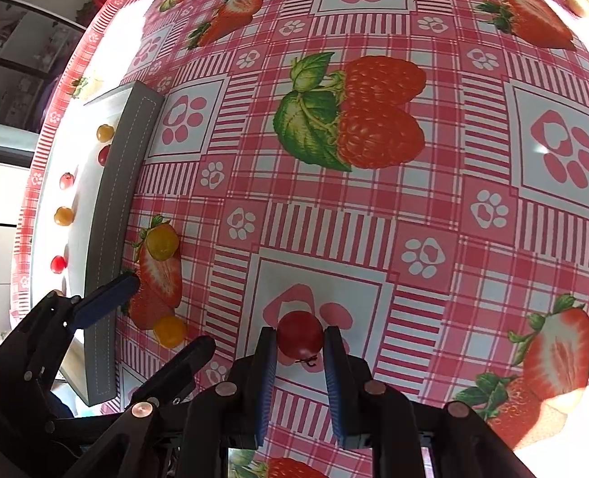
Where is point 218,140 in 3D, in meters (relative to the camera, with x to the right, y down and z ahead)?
(-0.049, -0.065, 0.168)

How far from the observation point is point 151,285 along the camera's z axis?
0.180 m

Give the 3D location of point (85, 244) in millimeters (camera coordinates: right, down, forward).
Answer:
(-212, 0, 224)

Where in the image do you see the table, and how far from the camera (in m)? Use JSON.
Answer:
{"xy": [441, 211], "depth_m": 0.113}

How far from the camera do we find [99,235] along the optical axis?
17.4 cm

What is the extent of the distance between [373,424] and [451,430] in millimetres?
23

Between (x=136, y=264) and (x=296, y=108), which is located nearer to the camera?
(x=296, y=108)

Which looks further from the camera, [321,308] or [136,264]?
[136,264]

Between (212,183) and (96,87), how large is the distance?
0.327 m

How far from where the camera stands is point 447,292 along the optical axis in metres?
0.108

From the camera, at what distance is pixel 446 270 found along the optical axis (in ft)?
0.358

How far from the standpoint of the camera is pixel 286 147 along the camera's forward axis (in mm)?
147

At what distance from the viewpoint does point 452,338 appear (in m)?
0.104

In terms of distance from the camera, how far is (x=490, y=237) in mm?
102

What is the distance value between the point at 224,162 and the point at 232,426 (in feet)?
0.472

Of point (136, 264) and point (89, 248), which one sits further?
point (136, 264)

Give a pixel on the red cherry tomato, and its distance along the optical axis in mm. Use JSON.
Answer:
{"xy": [299, 335], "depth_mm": 110}

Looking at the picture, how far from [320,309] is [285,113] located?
0.110 metres

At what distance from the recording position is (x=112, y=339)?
0.193 m
